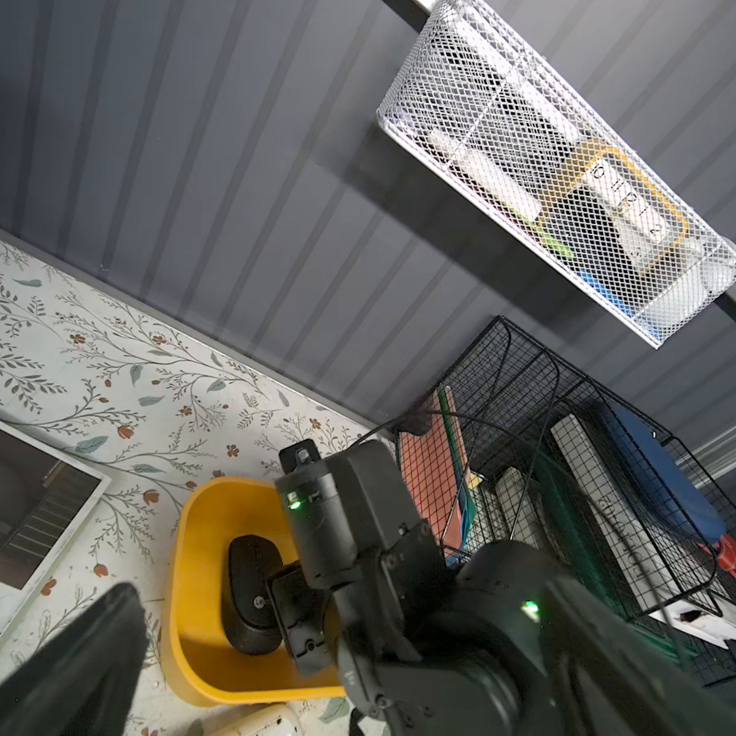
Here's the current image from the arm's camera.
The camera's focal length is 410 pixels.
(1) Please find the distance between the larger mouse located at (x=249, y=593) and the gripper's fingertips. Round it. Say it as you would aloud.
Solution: thirty-one centimetres
